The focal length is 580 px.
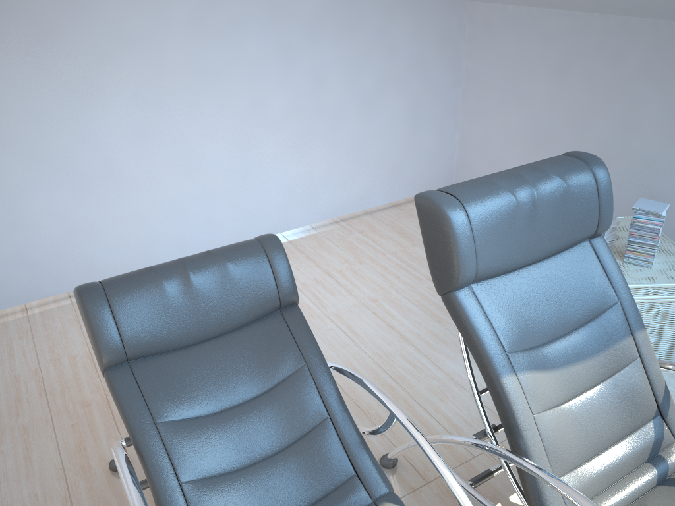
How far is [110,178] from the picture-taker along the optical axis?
3.50 metres

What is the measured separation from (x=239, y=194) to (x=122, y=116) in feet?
3.01

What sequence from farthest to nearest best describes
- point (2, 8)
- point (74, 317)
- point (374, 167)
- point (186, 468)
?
point (374, 167)
point (74, 317)
point (2, 8)
point (186, 468)

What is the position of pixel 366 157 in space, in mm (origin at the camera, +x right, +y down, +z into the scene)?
(217, -726, 4424)

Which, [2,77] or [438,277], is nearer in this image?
[438,277]

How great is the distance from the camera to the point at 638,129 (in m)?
3.45

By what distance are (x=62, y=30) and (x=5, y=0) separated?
0.92 feet

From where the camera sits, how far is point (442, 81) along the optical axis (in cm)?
451

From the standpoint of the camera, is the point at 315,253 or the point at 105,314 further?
the point at 315,253

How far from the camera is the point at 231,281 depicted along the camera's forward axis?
2091 mm

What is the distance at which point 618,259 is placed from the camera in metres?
2.89

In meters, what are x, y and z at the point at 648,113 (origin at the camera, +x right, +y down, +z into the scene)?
(1.79, -0.80, 3.37)

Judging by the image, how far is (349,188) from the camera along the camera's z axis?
4.46 m

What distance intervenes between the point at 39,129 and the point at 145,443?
7.12 feet

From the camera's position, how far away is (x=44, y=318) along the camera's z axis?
347 centimetres

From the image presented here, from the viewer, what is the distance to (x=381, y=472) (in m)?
1.92

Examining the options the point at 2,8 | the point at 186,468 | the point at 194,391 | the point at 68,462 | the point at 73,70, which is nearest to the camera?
the point at 186,468

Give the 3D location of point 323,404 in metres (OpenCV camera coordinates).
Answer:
(-0.05, 0.52, 1.99)

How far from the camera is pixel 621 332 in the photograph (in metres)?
1.99

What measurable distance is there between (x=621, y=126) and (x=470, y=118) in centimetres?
132

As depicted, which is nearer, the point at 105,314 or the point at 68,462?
the point at 105,314

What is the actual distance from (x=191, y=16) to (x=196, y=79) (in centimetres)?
36

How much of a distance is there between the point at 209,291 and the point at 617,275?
143 cm
